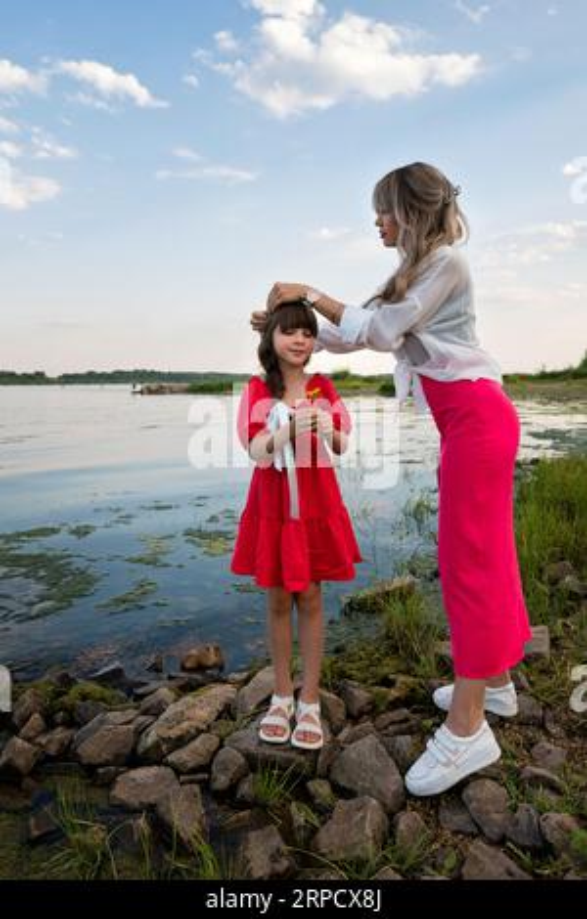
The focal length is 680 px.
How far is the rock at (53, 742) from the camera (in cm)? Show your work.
Opposite edges: (36, 741), (72, 741)
Real span: about 16.7 cm
Span in the image = 72 - 36 = 36 px
Depth = focal length * real span / span in the image = 680 * 16.7 / 36 = 315.4 cm
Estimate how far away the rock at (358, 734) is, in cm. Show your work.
Opposite edges: (335, 740), (373, 725)
Real span: about 17.9 cm
Span in the image = sqrt((373 - 335)^2 + (740 - 725)^2) = 41 px
Depth = focal length * real span / span in the image = 680 * 17.9 / 41 = 296.9 cm
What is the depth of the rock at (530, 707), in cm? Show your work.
Opposite edges: (528, 694), (528, 725)
Real span: about 13.9 cm
Span in the image = 725 - 694 = 31 px
Depth = focal length * real span / span in the image = 680 * 13.9 / 31 = 304.9 cm
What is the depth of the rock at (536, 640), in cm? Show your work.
Opposite edges: (537, 625), (537, 658)
Real span: about 17.7 cm
Span in the image = 658 - 625 = 33 px
Depth = focal length * real span / span in the image = 680 * 17.7 / 33 = 364.7 cm
